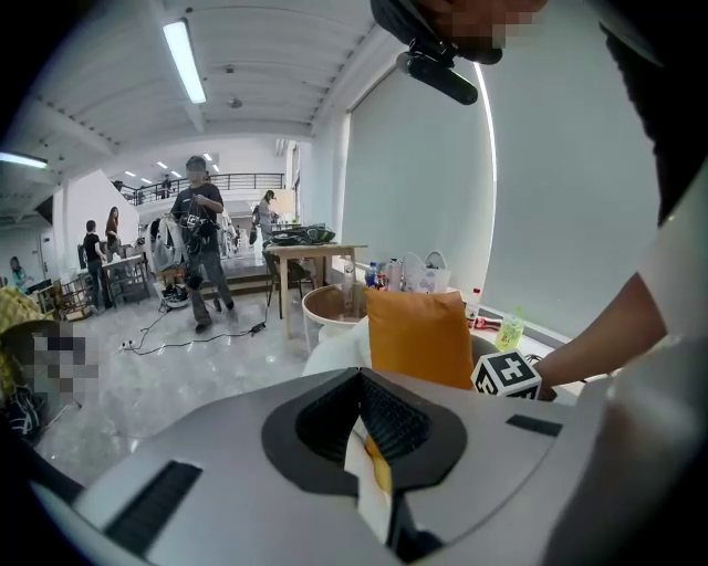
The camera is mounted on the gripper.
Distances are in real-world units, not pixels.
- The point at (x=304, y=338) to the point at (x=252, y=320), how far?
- 2.2 ft
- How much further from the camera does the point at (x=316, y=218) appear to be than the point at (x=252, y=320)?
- 3.3 ft
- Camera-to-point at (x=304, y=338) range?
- 4.3 ft
